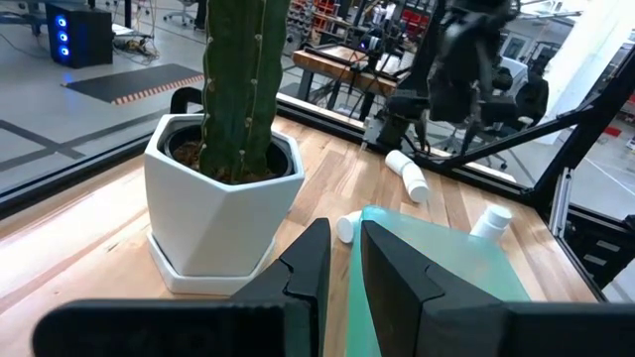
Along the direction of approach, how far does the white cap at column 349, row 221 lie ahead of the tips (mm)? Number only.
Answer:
282
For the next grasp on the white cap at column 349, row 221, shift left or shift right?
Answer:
right
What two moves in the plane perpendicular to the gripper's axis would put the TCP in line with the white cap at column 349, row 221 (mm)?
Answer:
28 right and 138 down
